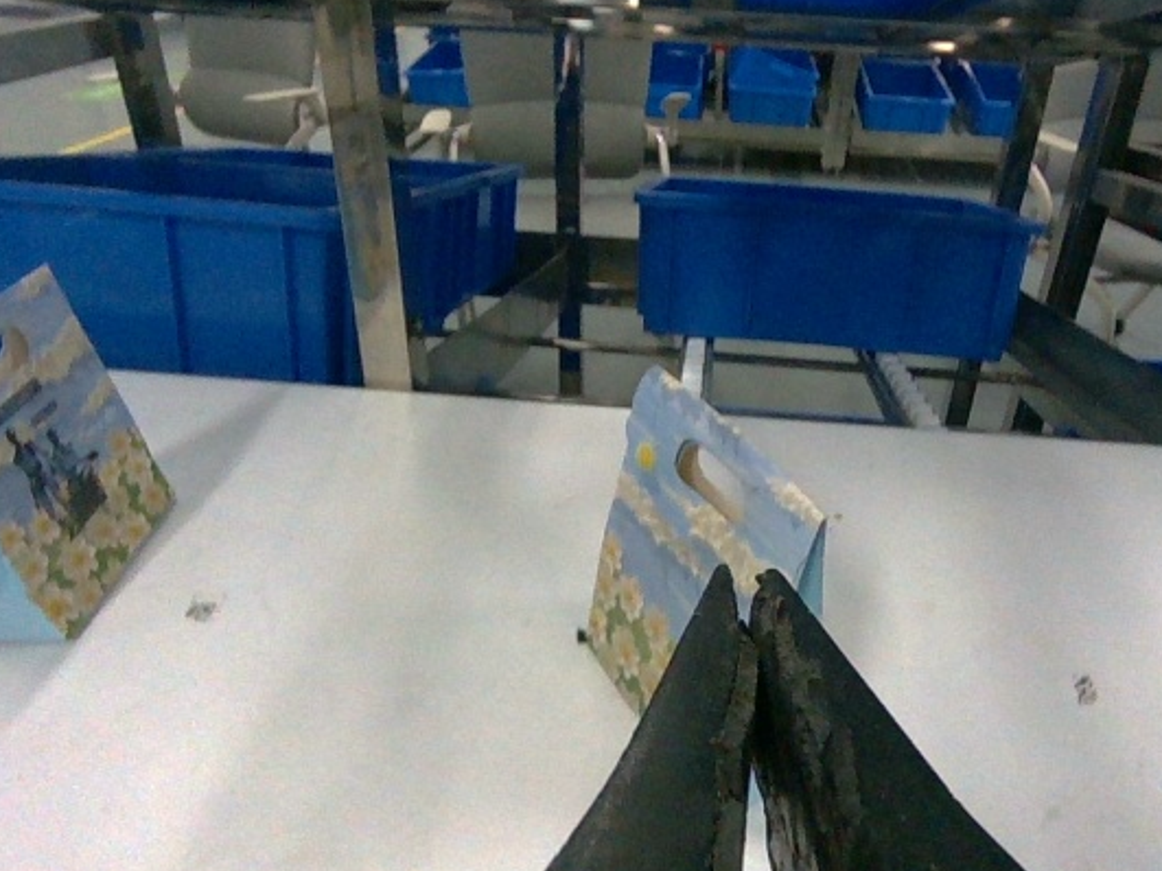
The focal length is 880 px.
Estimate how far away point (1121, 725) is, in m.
0.442
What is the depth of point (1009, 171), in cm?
122.1
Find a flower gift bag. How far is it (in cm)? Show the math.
Position in the image: (47, 449)
Opposite edges: (62, 289), (62, 640)
Size in the image = 640 − 289 = 351 px
Physical size ≈ 18.4 cm
Distance = focal length × physical size / size in the image = 880 × 18.4 / 351 = 46.1 cm
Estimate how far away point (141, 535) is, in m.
0.508
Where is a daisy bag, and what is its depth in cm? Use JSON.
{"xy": [694, 537], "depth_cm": 37.3}
